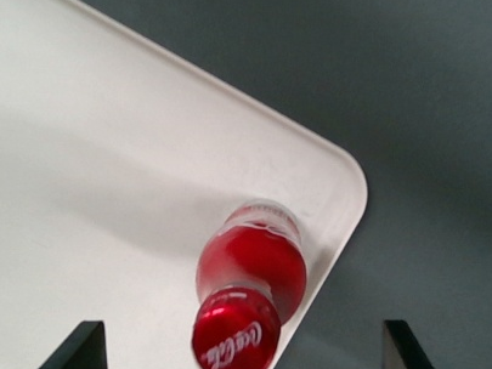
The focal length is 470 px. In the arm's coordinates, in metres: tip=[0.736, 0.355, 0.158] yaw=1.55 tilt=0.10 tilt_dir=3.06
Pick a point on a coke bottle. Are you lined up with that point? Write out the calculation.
Coke bottle: pixel (246, 296)
Going straight down, the gripper lands at: (239, 328)
Gap right in the picture ≈ 0.003 m
Gap up in the picture ≈ 0.009 m
Picture right, in the arm's axes = (cos(yaw), sin(yaw)) = (cos(1.55), sin(1.55)) = (0.021, 1.000)
Picture up, in the arm's axes = (-sin(yaw), cos(yaw)) = (-1.000, 0.021)
Move = gap right × picture right + gap up × picture up = 0.003 × (0.021, 1.000) + 0.009 × (-1.000, 0.021) = (-0.009, 0.003) m
New position = tip + move = (0.736, 0.355) + (-0.009, 0.003) = (0.727, 0.358) m
Length of the move = √((-0.009)² + 0.003²) = 0.009 m
Lined up (within 0.02 m)? 0.009 < 0.02, so yes
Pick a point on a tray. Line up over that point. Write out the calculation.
Tray: pixel (20, 145)
Going straight down, the gripper lands at: (239, 328)
Gap right in the picture ≈ -0.162 m
Gap up in the picture ≈ 0.070 m
Picture right, in the arm's axes = (cos(yaw), sin(yaw)) = (cos(1.55), sin(1.55)) = (0.021, 1.000)
Picture up, in the arm's axes = (-sin(yaw), cos(yaw)) = (-1.000, 0.021)
Move = gap right × picture right + gap up × picture up = -0.162 × (0.021, 1.000) + 0.070 × (-1.000, 0.021) = (-0.073, -0.161) m
New position = tip + move = (0.736, 0.355) + (-0.073, -0.161) = (0.663, 0.194) m
Length of the move = √((-0.073)² + (-0.161)²) = 0.177 m
Already lined up (within 0.02 m)? 0.177 ≥ 0.02, so no
